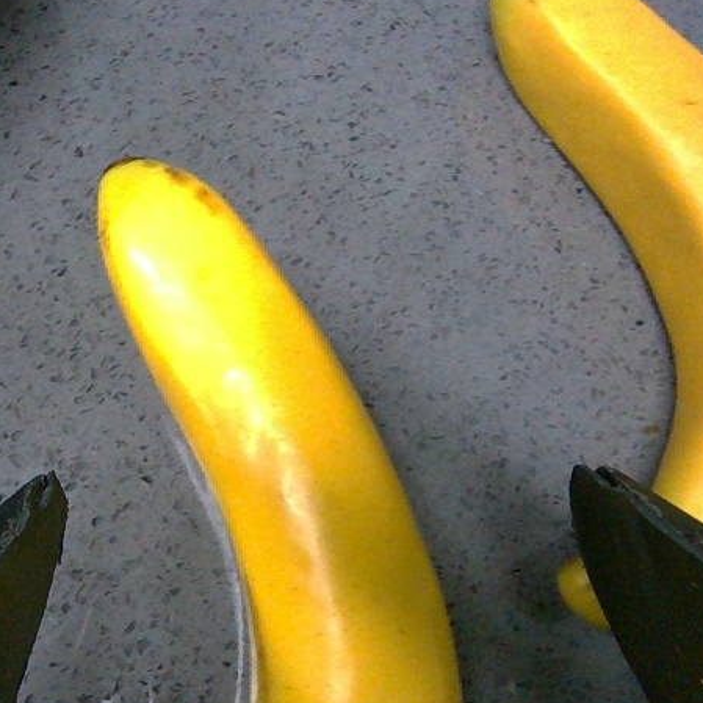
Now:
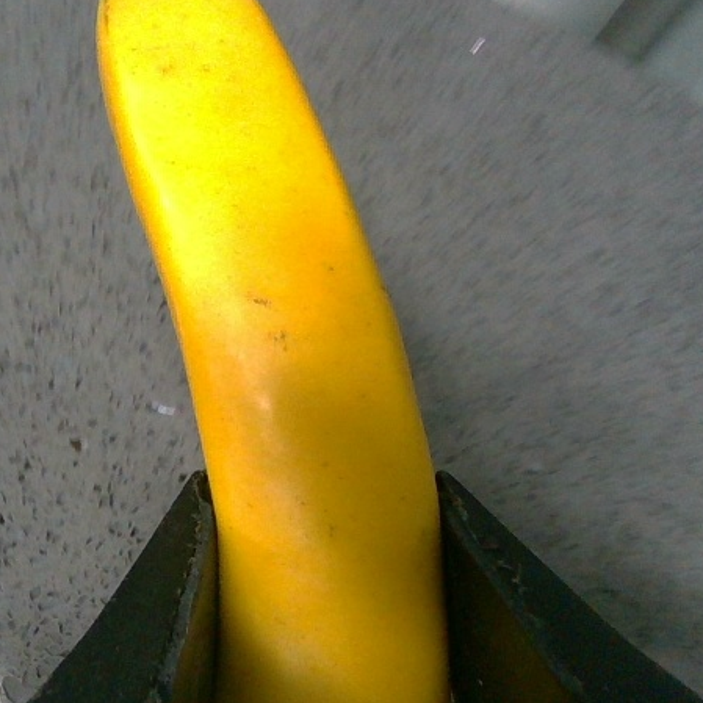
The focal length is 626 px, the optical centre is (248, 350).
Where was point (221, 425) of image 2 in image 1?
moved
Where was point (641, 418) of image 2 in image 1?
out of view
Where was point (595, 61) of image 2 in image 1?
out of view
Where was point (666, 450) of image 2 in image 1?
out of view
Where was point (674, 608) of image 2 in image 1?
out of view
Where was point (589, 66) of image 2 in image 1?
out of view
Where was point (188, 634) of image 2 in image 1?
on the gripper
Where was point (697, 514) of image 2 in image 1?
out of view
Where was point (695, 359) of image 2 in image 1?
out of view
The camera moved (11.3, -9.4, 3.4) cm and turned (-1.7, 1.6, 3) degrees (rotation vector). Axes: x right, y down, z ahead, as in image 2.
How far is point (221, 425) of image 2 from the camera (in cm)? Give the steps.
Match in image 1: it moved, so can't triangulate
Depth by eye ≈ 8.2 cm
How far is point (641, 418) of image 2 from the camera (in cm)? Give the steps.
Match in image 1: out of view, so can't triangulate
Depth by eye ≈ 17.2 cm
